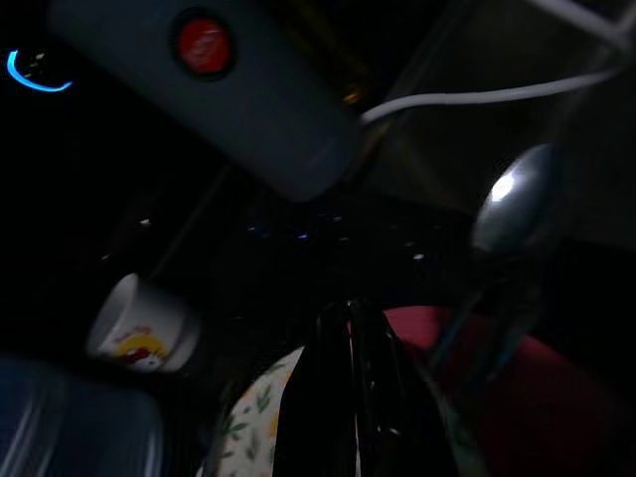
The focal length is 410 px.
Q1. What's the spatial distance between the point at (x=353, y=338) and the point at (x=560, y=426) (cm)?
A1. 10.4 centimeters.

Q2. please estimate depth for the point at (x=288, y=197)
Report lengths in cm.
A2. 39.5 centimeters.

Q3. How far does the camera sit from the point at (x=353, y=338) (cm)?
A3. 8.8 centimeters.

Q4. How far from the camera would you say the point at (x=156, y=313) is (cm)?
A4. 37.8 centimeters.

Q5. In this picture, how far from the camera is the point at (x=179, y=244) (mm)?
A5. 460 millimeters.

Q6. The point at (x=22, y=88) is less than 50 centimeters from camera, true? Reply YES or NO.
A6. YES.

